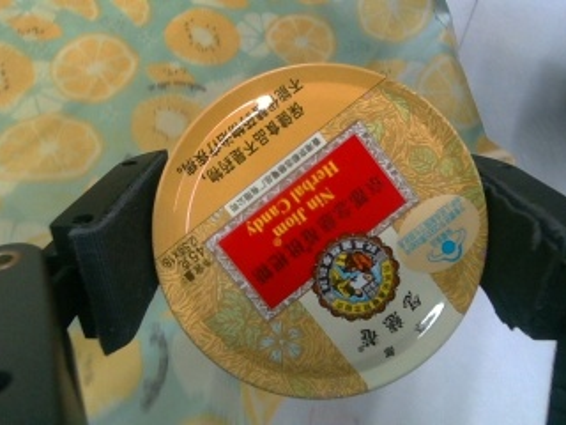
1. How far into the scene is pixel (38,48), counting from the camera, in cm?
22.8 centimetres, roughly.
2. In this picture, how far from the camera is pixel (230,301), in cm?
It's about 7.5 centimetres away.
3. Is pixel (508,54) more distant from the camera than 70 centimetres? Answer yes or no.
no
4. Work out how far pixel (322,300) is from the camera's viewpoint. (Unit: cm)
Around 7.4 centimetres.
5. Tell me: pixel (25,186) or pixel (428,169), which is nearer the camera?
The closer one is pixel (428,169).
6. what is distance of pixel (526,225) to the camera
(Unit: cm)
Estimated at 7.3 centimetres.
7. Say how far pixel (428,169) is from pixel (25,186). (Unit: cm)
Roughly 20.0 centimetres.
